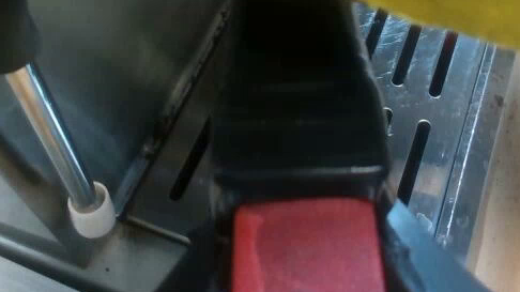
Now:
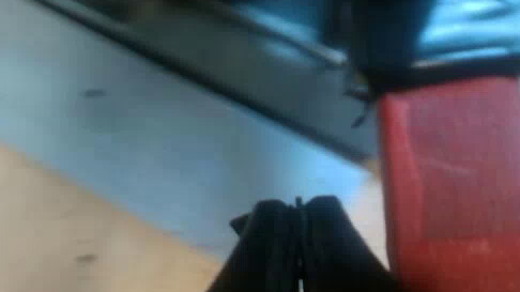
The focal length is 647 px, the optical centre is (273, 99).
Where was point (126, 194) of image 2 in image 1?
out of view
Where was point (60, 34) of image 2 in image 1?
[16, 290]
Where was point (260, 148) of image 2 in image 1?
out of view
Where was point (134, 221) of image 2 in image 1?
out of view
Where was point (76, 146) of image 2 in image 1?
out of view
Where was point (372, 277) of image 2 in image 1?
on the gripper
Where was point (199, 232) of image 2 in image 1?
out of view
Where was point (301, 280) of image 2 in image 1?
on the gripper
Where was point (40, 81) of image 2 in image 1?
out of view
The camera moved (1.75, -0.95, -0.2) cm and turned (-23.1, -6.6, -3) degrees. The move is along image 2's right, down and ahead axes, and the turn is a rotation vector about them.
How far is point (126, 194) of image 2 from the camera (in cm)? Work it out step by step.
Match in image 1: out of view, so can't triangulate
Depth by eye: about 23.6 cm
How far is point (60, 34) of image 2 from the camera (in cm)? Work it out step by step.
Match in image 1: (16, 290)
Lens distortion: small
Corrected for the turn = (16, 290) rotated by (23.1, 6.6, 3) degrees = (104, 10)
Parallax in x = 104 - 60 = 44 px
Pixels from centre = 104 - 273 = -169 px
Depth = (focal length * move right - pixels from centre * move ahead) / parallax = (647 * 1.75 - (-169) * (-0.2)) / 44 = (1132.25 - 33.8) / 44 = 1098.45 / 44 = 25.0 cm
